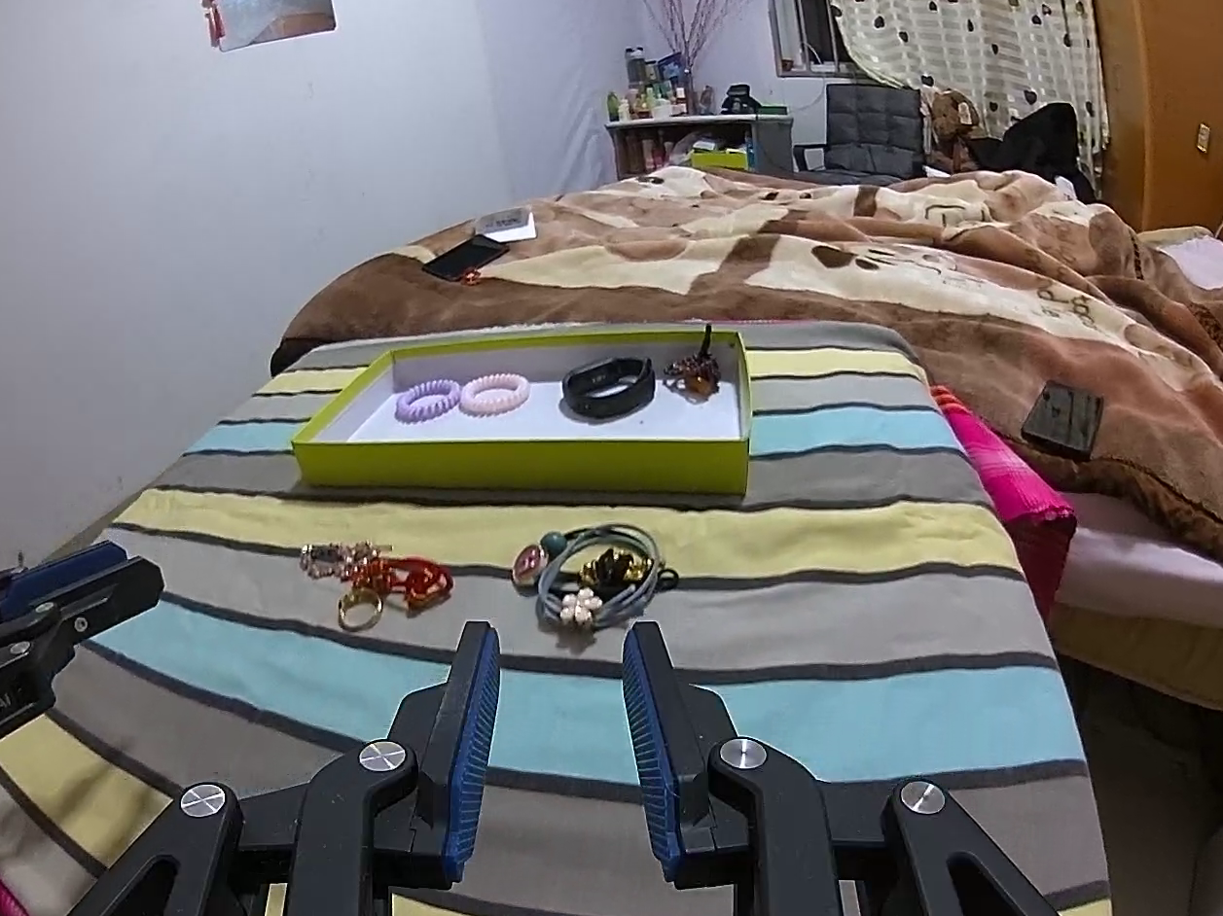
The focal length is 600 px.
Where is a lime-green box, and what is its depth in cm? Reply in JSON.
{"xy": [682, 441], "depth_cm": 29.0}
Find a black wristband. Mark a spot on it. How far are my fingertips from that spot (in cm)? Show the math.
Where the fingertips would meet: at (561, 656), depth ≈ 12.9 cm
Black wristband: at (595, 394), depth ≈ 41.1 cm
Forward = object depth − fingertip depth = 41.1 − 12.9 = 28.2 cm
Right of the fingertips ≈ 2.6 cm
Down from the fingertips ≈ -10.4 cm
Total distance = √(forward² + right² + down²) = √(28.2² + 2.6² + (-10.4)²) = 30.2 cm
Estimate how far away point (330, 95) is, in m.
1.41
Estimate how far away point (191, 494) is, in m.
0.39
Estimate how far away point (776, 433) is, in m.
0.34
